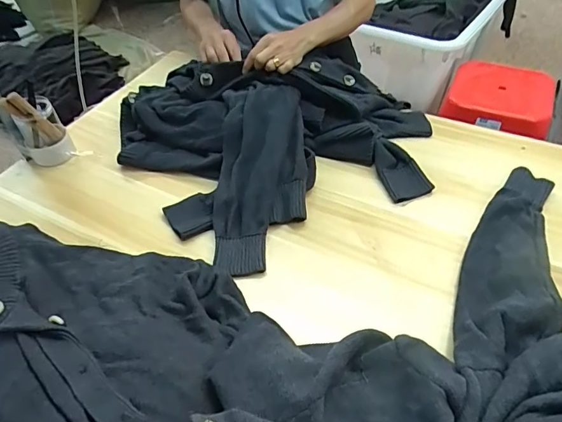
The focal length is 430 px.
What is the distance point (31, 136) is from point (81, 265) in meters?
0.336

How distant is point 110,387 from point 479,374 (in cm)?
42.0

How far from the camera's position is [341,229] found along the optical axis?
71.4 cm

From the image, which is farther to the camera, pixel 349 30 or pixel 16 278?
pixel 349 30

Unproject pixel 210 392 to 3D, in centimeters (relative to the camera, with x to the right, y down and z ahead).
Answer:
(-8.0, 20.6, 48.4)

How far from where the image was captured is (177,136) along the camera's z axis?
2.815 ft

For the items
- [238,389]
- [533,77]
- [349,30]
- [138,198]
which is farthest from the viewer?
[533,77]

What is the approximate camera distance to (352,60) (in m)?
1.117

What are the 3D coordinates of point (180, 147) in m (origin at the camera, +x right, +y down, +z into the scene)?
(-0.201, -0.128, 0.853)

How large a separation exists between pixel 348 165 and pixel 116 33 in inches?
85.22

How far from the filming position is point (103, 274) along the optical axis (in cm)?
63.0

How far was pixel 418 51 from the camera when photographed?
1.488m

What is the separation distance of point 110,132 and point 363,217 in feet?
1.886

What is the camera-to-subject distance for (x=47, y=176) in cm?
82.9

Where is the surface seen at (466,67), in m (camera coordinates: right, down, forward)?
(0.690, -0.536, 1.584)

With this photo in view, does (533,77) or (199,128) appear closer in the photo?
(199,128)

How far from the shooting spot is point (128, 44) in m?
2.439

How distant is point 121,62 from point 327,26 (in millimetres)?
1737

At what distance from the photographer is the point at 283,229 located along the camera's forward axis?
723 mm

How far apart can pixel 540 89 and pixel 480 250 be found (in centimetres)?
103.2

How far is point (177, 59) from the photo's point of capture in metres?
1.138

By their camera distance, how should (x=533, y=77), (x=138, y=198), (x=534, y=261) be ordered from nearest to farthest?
(x=534, y=261) → (x=138, y=198) → (x=533, y=77)

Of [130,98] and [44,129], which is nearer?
[44,129]
